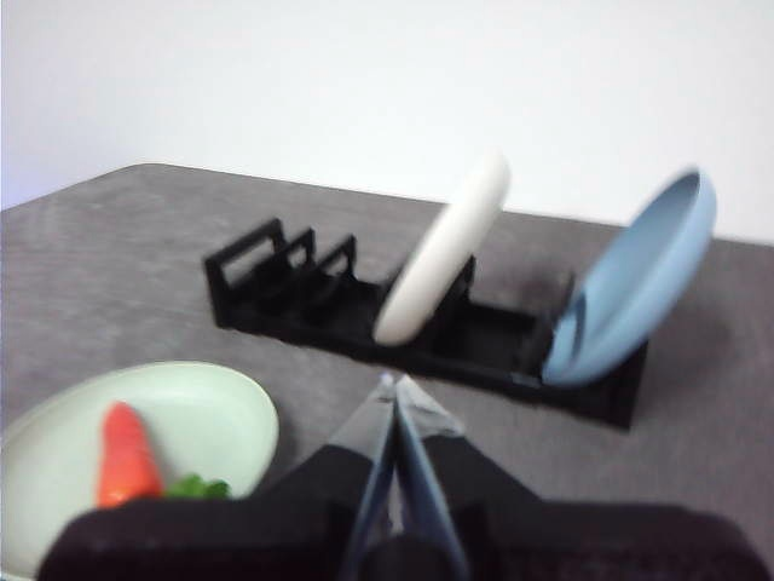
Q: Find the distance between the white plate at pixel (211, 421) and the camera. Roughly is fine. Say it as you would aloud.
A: forty-four centimetres
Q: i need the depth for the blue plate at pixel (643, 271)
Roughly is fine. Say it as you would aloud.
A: forty-four centimetres
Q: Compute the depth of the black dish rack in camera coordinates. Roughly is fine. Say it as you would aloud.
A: fifty-eight centimetres
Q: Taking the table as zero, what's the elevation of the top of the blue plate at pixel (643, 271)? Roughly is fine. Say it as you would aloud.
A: nineteen centimetres
